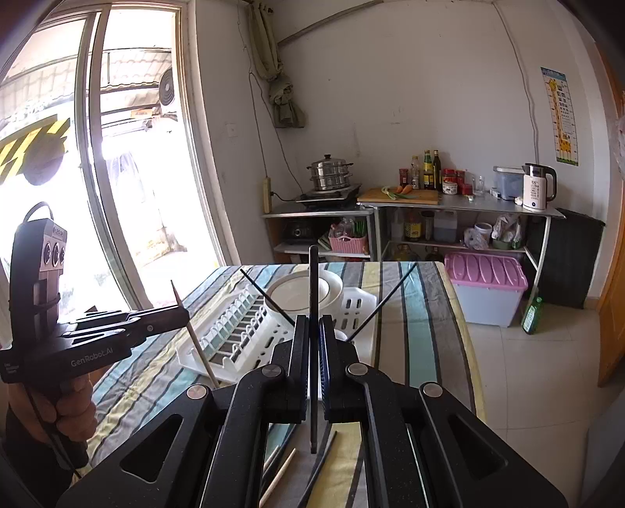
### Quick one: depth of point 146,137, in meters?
2.35 m.

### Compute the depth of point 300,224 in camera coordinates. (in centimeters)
162 cm.

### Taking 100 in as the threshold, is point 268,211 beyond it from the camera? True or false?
False.

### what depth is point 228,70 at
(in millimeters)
1079 mm.

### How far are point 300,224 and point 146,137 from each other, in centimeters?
268 cm.

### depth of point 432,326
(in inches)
16 in.

